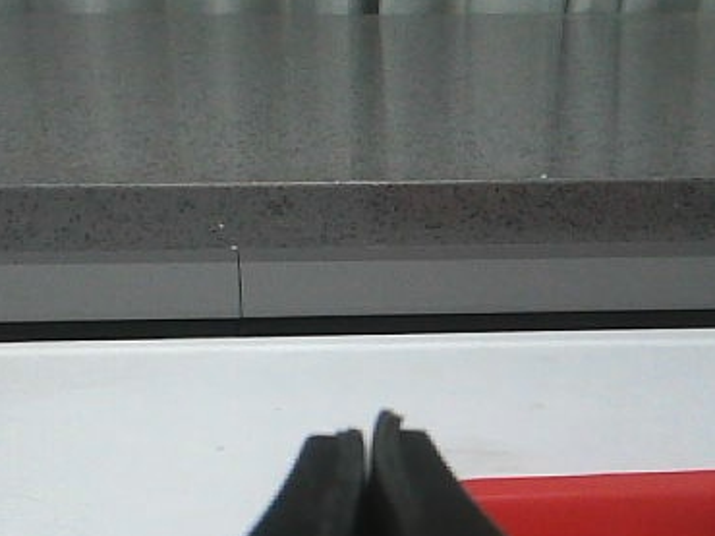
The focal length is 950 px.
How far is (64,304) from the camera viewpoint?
0.57m

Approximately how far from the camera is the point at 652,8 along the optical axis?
1.10m

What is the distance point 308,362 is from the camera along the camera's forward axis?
542 mm

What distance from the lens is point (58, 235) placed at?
542 millimetres

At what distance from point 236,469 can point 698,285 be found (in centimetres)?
30.7

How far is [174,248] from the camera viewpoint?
21.62 inches

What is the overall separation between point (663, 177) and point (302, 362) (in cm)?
23.2

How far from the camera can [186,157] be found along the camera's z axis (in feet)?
1.91

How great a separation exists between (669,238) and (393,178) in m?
0.16

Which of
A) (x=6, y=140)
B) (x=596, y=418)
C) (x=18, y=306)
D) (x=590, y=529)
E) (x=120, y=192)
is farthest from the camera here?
(x=6, y=140)

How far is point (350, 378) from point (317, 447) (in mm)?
414

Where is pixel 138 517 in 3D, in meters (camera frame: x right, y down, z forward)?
(-0.096, 0.109, 0.417)

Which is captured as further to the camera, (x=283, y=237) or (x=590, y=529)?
(x=283, y=237)

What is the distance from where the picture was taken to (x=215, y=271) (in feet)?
1.85

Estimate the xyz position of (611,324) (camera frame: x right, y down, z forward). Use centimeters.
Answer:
(15.8, 3.5, 58.7)

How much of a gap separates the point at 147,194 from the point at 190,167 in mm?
38

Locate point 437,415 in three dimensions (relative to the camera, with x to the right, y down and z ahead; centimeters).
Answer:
(4.2, 7.6, 49.1)

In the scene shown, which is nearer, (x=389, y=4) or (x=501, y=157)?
(x=501, y=157)

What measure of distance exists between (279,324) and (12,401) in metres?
0.16

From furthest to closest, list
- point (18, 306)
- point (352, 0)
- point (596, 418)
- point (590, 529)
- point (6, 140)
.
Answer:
point (352, 0), point (6, 140), point (18, 306), point (596, 418), point (590, 529)

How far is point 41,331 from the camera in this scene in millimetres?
576

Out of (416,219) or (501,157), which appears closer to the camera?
(416,219)

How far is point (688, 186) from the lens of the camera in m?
0.54
